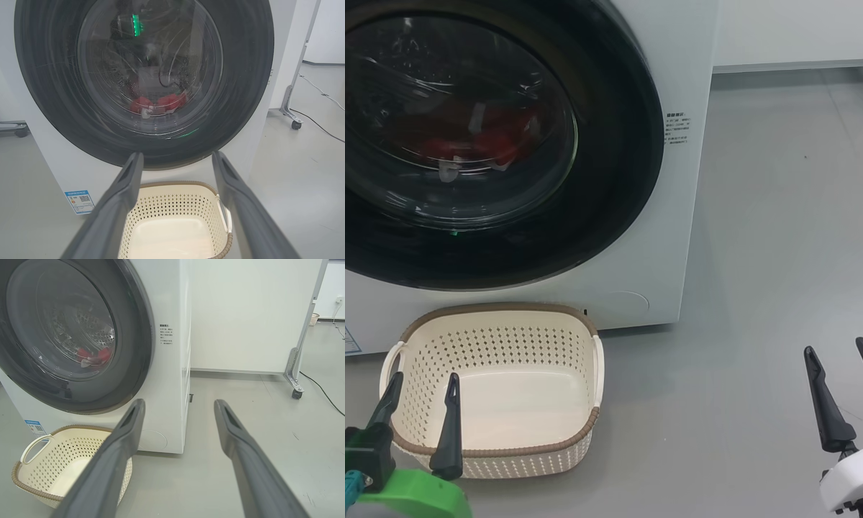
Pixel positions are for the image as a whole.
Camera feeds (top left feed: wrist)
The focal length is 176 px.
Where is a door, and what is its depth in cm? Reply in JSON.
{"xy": [52, 90], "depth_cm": 31.9}
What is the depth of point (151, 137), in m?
0.413
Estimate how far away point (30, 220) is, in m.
0.465
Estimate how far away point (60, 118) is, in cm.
34.9
